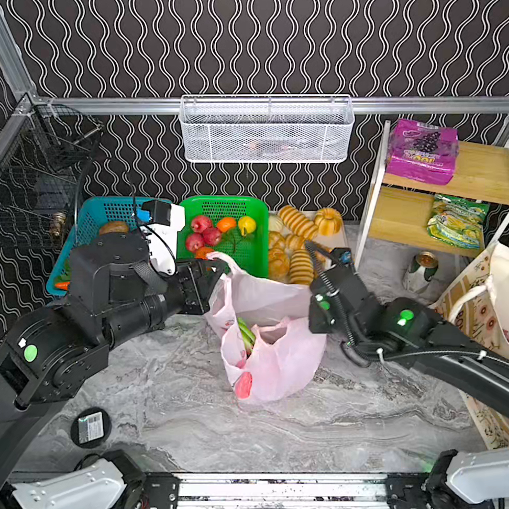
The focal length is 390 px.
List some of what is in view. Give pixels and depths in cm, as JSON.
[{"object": "white wooden shelf rack", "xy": [489, 174], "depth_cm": 87.1}, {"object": "braided pale bread", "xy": [277, 242], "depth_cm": 113.1}, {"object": "metal base rail", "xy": [399, 498], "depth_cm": 75.1}, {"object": "green apple tea snack bag", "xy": [457, 221], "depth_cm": 97.4}, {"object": "yellow pumpkin shaped bread", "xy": [328, 221], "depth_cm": 117.9}, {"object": "yellow lemon", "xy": [246, 224], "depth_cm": 115.9}]
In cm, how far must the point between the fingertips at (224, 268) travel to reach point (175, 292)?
11.4
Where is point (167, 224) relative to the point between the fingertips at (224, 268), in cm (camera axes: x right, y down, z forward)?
-6.4, -5.6, -8.4
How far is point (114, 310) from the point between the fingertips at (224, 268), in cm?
20.1
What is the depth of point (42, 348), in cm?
36.0
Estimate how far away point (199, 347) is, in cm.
96.1
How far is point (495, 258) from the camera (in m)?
0.772
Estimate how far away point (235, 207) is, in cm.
118.2
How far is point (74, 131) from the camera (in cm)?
102.8
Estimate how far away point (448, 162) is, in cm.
80.6
